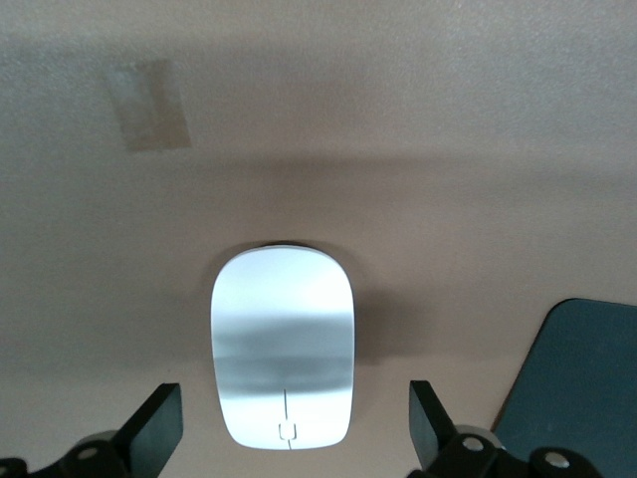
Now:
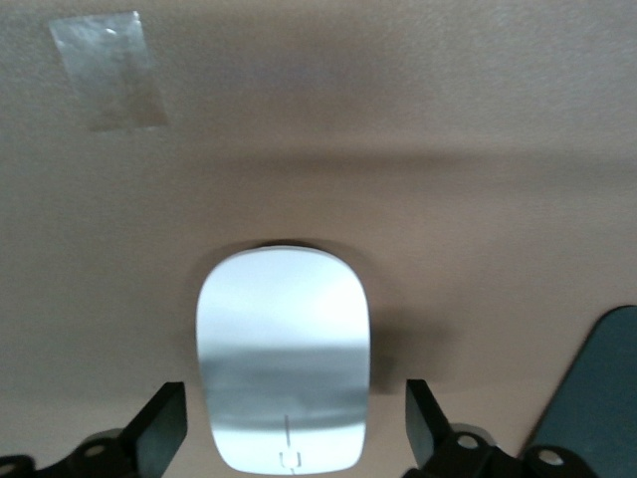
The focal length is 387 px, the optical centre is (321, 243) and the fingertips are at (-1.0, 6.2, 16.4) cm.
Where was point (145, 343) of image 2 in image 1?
[164, 327]
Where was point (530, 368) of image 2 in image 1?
[494, 353]
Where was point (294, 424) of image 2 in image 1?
[291, 396]
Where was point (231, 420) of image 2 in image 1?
[237, 391]
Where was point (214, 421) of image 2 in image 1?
[223, 394]
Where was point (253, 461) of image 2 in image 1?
[255, 434]
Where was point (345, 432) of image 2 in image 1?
[335, 402]
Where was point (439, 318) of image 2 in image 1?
[414, 307]
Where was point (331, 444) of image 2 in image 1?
[323, 415]
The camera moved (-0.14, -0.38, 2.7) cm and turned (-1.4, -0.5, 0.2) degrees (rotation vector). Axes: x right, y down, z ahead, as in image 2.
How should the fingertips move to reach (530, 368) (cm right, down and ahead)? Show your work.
In image 1: (494, 353)
Lens distortion: small
Without the rotation = (494, 353) rotated by (1.4, 0.5, -0.2) degrees = (497, 343)
Disparity in x = 497 - 530 = -33 px
Pixels from centre = 497 - 321 = 176 px
Depth = (focal length × move right - pixels from centre × move ahead) / disparity = (387 × (-0.14) - 176 × 2.7) / (-33) = (-54.18 - 475.2) / (-33) = -529.38 / (-33) = 16.0 cm
Right of the camera = (x - centre x) × depth / focal length = (530 - 321) × 16.0 / 387 = 8.6 cm
Down from the camera = (y - centre y) × depth / focal length = (368 - 243) × 16.0 / 387 = 5.2 cm
From the fingertips = (right, down, depth) - fingertips = (8.6, 5.2, 16.0) - (-1.0, 6.2, 16.4) = (9.6, -1.0, -0.4) cm
Between the fingers? no
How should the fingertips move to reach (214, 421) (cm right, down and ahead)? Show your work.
In image 1: (223, 394)
Lens distortion: small
Without the rotation = (223, 394) rotated by (1.4, 0.5, -0.2) degrees = (228, 383)
Disparity in y = 383 - 421 = -38 px
Pixels from centre = 383 - 243 = 140 px
Depth = (focal length × move down - pixels from centre × move ahead) / disparity = (387 × (-0.38) - 140 × 2.7) / (-38) = (-147.06 - 378) / (-38) = -525.06 / (-38) = 13.8 cm
Right of the camera = (x - centre x) × depth / focal length = (214 - 321) × 13.8 / 387 = -3.8 cm
Down from the camera = (y - centre y) × depth / focal length = (421 - 243) × 13.8 / 387 = 6.3 cm
From the fingertips = (right, down, depth) - fingertips = (-3.8, 6.3, 13.8) - (-1.0, 6.2, 16.4) = (-2.8, 0.1, -2.6) cm
Between the fingers? maybe
